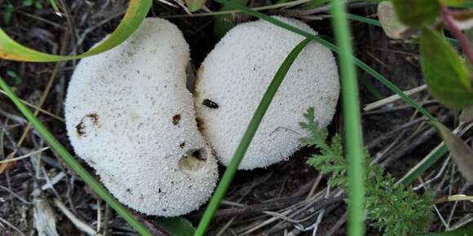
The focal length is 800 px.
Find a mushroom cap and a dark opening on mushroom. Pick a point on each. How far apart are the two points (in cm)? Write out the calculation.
Mushroom cap: at (142, 122), depth ≈ 22.6 cm
Dark opening on mushroom: at (192, 161), depth ≈ 23.9 cm
Gap in the image plane ≈ 1.8 cm
Depth gap = 23.9 - 22.6 = 1.3 cm
Straight-line distance = sqrt(gap in the image plane^2 + depth gap^2) = sqrt(1.8^2 + 1.3^2) = 2.2 cm
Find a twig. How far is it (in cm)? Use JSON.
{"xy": [391, 98], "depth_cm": 25.2}
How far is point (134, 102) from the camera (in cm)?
22.8
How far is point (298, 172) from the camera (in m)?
0.257
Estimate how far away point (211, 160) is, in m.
0.238
